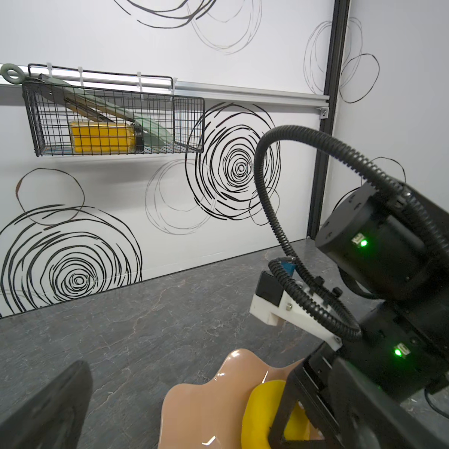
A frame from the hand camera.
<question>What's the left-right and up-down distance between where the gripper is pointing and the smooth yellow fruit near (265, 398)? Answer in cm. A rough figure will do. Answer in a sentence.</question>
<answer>The gripper is lined up with the smooth yellow fruit near (265, 398) once it moves 6 cm to the right and 17 cm down.</answer>
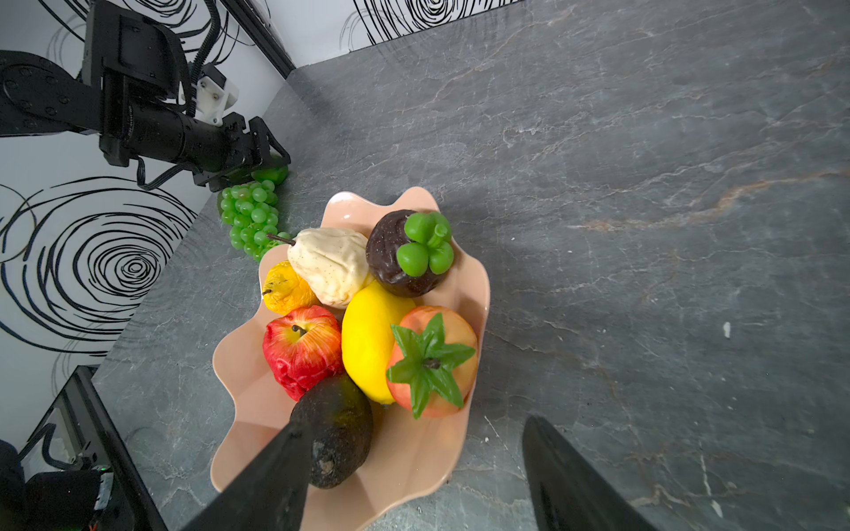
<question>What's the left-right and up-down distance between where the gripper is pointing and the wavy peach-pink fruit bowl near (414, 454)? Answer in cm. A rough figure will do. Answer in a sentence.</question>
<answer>The gripper is lined up with the wavy peach-pink fruit bowl near (414, 454) once it moves 0 cm to the right and 10 cm down.</answer>
